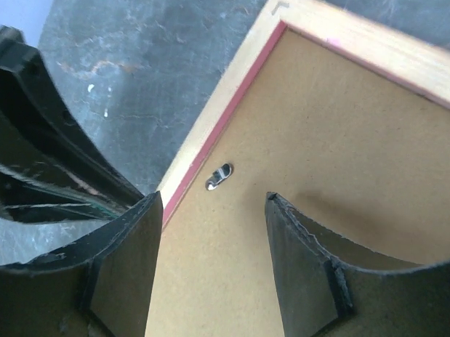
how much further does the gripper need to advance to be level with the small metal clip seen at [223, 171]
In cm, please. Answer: 3.4 cm
